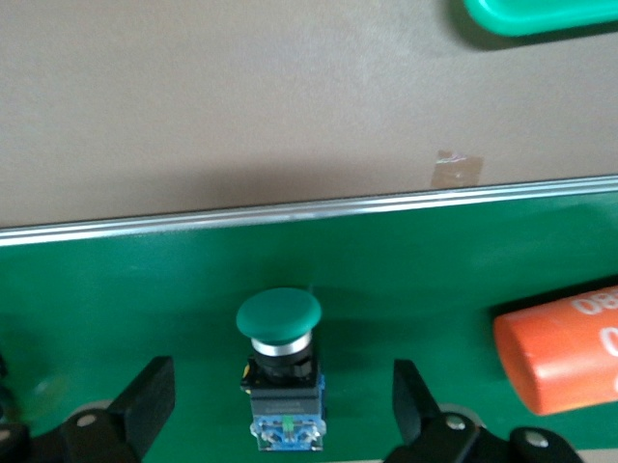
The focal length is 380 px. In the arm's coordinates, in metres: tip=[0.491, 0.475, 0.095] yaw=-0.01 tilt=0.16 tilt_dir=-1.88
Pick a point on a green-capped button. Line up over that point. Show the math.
Green-capped button: at (280, 371)
Where the gripper would land: (288, 358)
Offset right in the image ≈ -0.004 m
Offset up in the image ≈ -0.007 m
Image right, in the arm's axes = (cos(yaw), sin(yaw)) = (cos(-0.01), sin(-0.01)) = (1.000, -0.010)
Image up, in the arm's axes = (-sin(yaw), cos(yaw)) = (0.010, 1.000)
Move = offset right * image right + offset up * image up = -0.004 * (1.000, -0.010) + (-0.007) * (0.010, 1.000) = (-0.004, -0.007) m
Target = tip + move = (0.491, 0.475) + (-0.004, -0.007) = (0.487, 0.468) m
Length of the move = sqrt((-0.004)^2 + (-0.007)^2) = 0.008 m
Lined up before the move (within 0.02 m)? 0.008 < 0.02, so yes
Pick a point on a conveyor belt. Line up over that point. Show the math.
Conveyor belt: at (435, 260)
Where the gripper would land: (288, 358)
Offset right in the image ≈ 0.070 m
Offset up in the image ≈ 0.040 m
Image right, in the arm's axes = (cos(yaw), sin(yaw)) = (cos(-0.01), sin(-0.01)) = (1.000, -0.010)
Image up, in the arm's axes = (-sin(yaw), cos(yaw)) = (0.010, 1.000)
Move = offset right * image right + offset up * image up = 0.070 * (1.000, -0.010) + 0.040 * (0.010, 1.000) = (0.070, 0.039) m
Target = tip + move = (0.491, 0.475) + (0.070, 0.039) = (0.561, 0.514) m
Length of the move = sqrt(0.070^2 + 0.039^2) = 0.080 m
Lined up before the move (within 0.02 m)? 0.080 >= 0.02, so no
